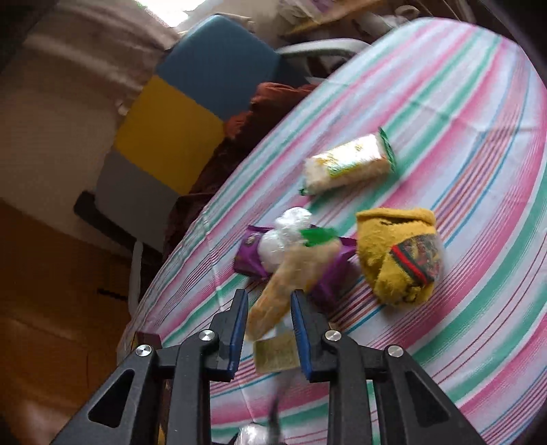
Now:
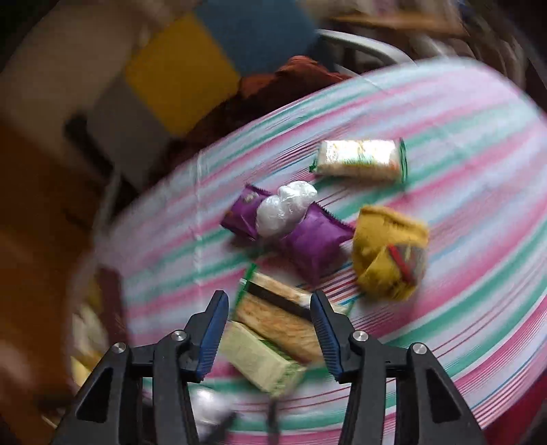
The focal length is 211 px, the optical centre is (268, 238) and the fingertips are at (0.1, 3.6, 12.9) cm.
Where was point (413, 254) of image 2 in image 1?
[421, 249]
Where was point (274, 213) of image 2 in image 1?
[274, 247]
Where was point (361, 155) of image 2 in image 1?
[344, 160]
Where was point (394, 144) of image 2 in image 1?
[374, 135]
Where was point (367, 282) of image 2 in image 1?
[380, 294]
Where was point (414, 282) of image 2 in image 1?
[430, 278]
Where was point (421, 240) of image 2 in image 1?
[426, 229]
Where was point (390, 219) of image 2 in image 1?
[387, 218]
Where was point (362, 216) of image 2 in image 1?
[359, 225]
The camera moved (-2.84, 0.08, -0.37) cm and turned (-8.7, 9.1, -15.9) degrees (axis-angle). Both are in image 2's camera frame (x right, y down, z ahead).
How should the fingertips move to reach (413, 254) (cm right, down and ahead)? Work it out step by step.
In image 1: (421, 249)
Lens distortion: too large to triangulate
Depth ≈ 11.7 cm
Right of the camera ≈ 9.7 cm
Down from the camera ≈ 1.1 cm
From the fingertips = (right, down, depth) − fingertips = (9.7, 1.1, 11.7) − (0.1, 3.6, 12.9) = (9.6, -2.5, -1.2) cm
Between the fingers? no
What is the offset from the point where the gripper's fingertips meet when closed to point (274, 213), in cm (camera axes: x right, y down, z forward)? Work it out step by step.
In image 1: (274, 247)
Lens distortion: small
Without the rotation = (274, 247) rotated by (8.7, -9.1, 15.9) degrees = (242, 212)
Disparity in x = 242 − 274 = -32 px
Pixels from centre = 242 − 268 = -26 px
Depth = (focal length × move right − pixels from centre × move ahead) ÷ disparity = (211 × (-2.84) − (-26) × (-0.37)) ÷ (-32) = (-599.24 − 9.62) ÷ (-32) = -608.86 ÷ (-32) = 19.0 cm
Right of the camera = (x − centre x) × depth ÷ focal length = (274 − 268) × 19.0 ÷ 211 = 0.5 cm
Down from the camera = (y − centre y) × depth ÷ focal length = (213 − 238) × 19.0 ÷ 211 = -2.3 cm
From the fingertips = (right, down, depth) − fingertips = (0.5, -2.3, 19.0) − (0.1, 3.6, 12.9) = (0.4, -5.9, 6.1) cm
Between the fingers? no
